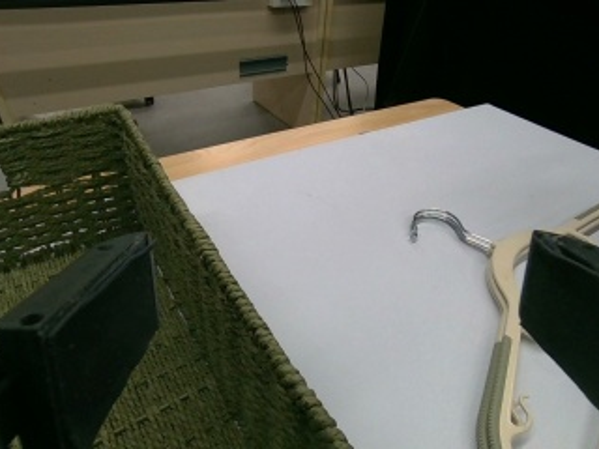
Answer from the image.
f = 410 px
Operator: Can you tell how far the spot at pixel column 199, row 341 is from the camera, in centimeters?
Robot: 27.3
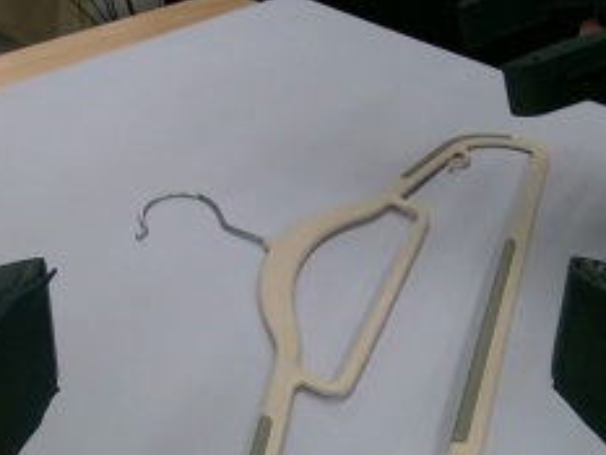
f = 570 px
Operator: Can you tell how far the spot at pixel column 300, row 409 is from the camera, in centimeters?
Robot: 24.2
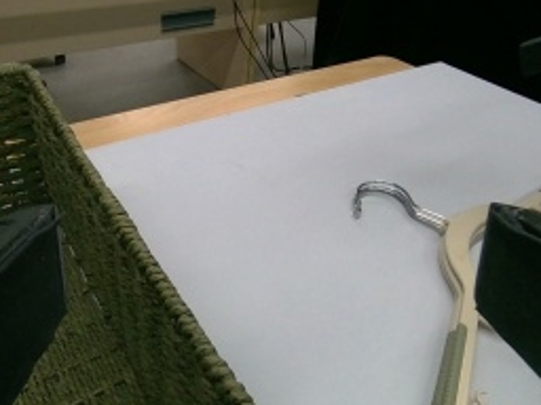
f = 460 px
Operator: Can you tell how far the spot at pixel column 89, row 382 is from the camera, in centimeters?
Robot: 24.9
